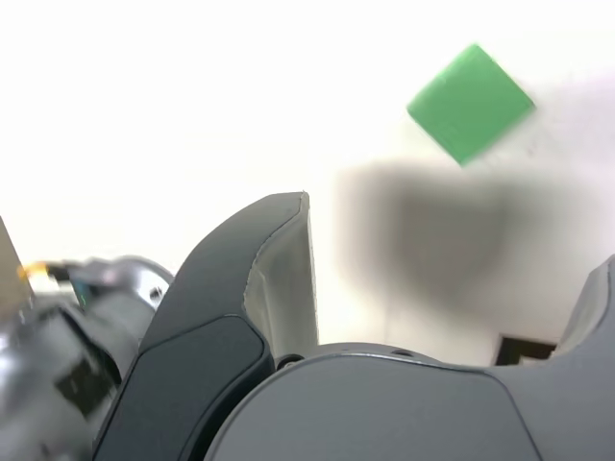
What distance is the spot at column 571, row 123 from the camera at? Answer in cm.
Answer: 19.7
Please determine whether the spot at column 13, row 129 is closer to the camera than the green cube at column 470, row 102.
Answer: No.
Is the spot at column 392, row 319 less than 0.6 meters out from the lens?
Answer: Yes.
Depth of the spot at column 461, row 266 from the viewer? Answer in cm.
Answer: 25.1
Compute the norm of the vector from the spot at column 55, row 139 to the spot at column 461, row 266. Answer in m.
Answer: 0.333
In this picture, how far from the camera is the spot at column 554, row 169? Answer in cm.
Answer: 20.9
